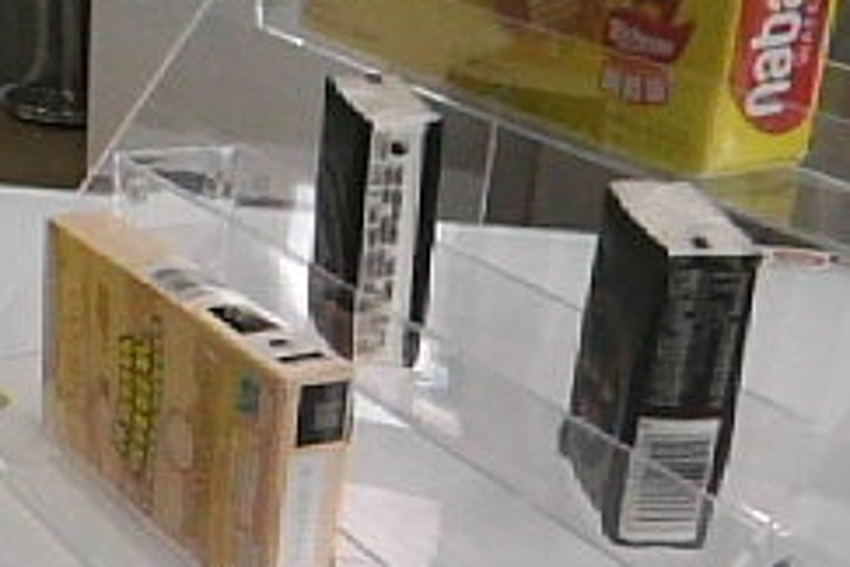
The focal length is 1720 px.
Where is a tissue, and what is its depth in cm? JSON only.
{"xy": [655, 365], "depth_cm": 38.3}
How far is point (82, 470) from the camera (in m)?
0.58
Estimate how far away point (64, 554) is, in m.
0.54
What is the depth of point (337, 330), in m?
0.50
